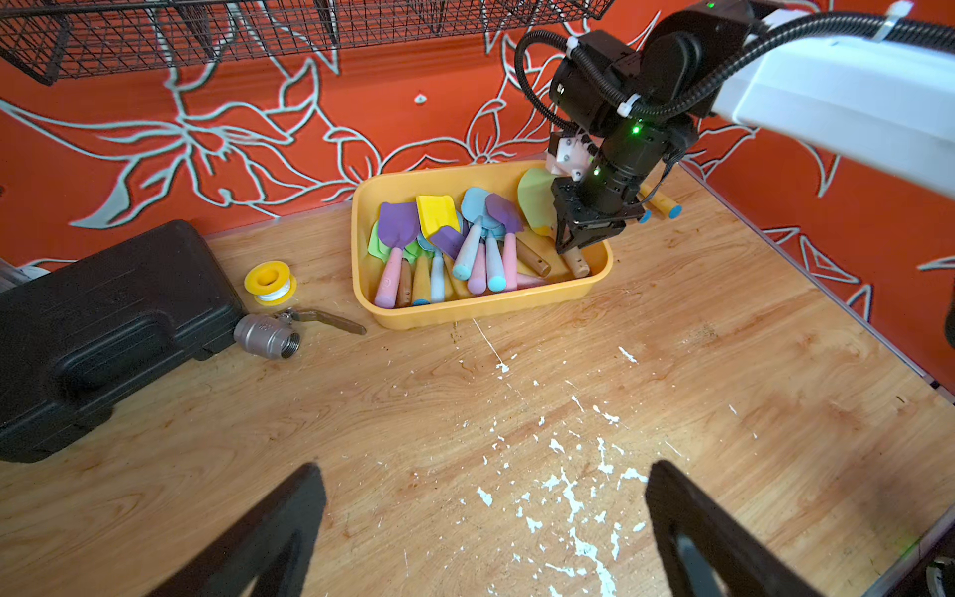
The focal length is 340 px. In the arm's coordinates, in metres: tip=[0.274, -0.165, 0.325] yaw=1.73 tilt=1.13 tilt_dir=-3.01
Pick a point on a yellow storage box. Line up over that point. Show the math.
Yellow storage box: at (464, 312)
Going straight down, the gripper lands at: (461, 539)
Error right in the image ≈ -0.006 m
Error up in the image ≈ 0.224 m
Image right, in the arm's axes = (cos(yaw), sin(yaw)) = (cos(1.73), sin(1.73)) = (-0.159, 0.987)
Image up, in the arm's axes = (-sin(yaw), cos(yaw)) = (-0.987, -0.159)
Move = error right × image right + error up × image up = -0.006 × (-0.159, 0.987) + 0.224 × (-0.987, -0.159) = (-0.220, -0.042) m
Target = tip + move = (0.274, -0.165) + (-0.220, -0.042) = (0.054, -0.207) m
Length of the move = √((-0.220)² + (-0.042)²) = 0.224 m
Already lined up (within 0.02 m)? 0.224 ≥ 0.02, so no
